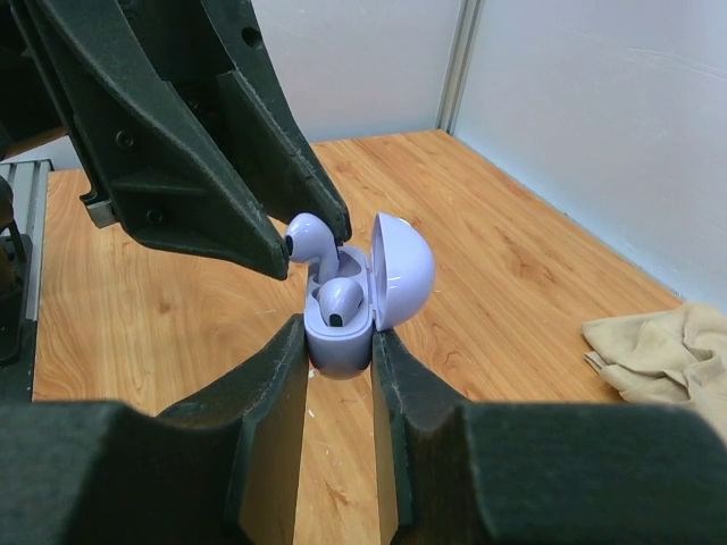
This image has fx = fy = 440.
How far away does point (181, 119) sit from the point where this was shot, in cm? About 13.4cm from the camera.
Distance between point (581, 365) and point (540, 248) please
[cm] Somewhere around 20.9cm.
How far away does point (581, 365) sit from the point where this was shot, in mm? 458mm.
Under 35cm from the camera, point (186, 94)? yep
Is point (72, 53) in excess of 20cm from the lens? nope
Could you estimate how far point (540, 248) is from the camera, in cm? Roughly 62.0cm from the viewpoint.
